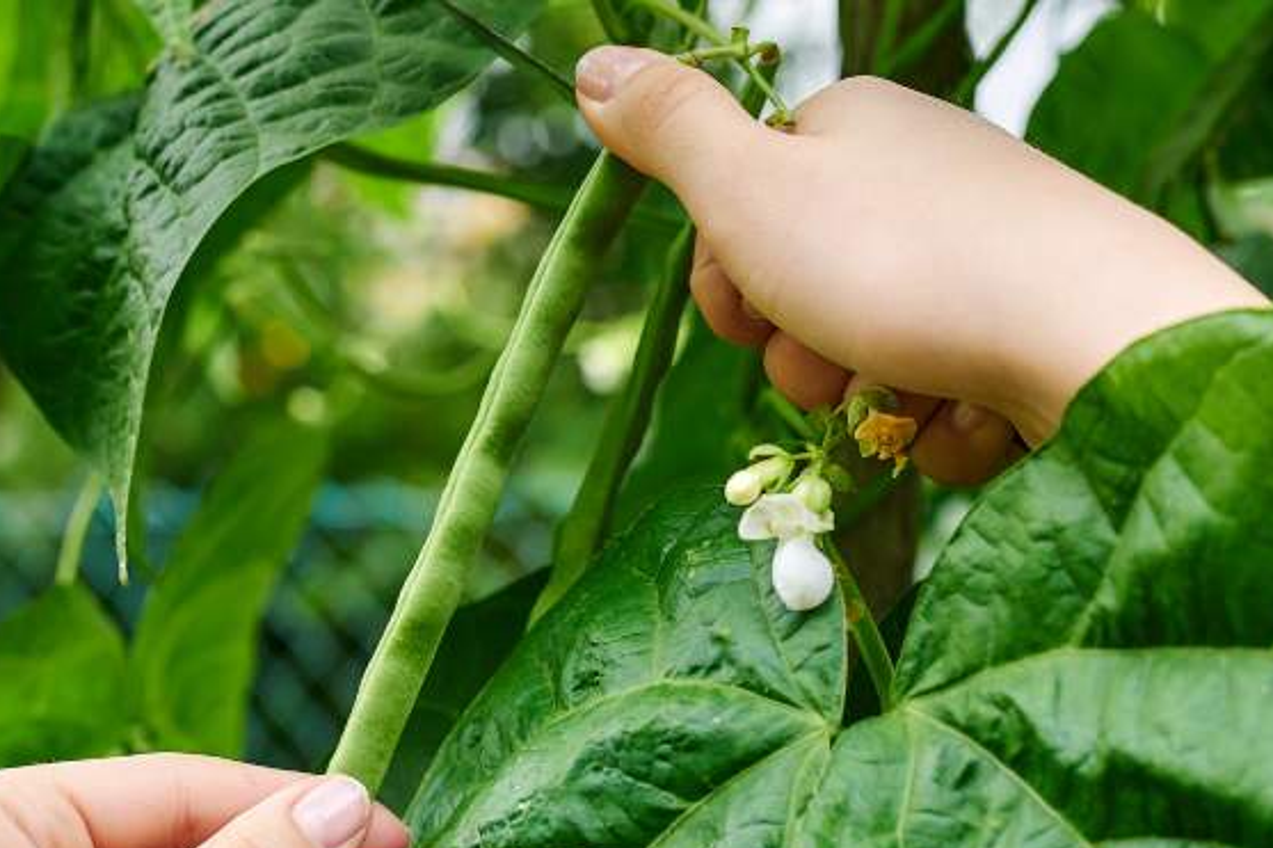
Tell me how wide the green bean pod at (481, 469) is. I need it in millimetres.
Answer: about 10 mm
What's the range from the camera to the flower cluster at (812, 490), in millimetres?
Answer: about 550 mm
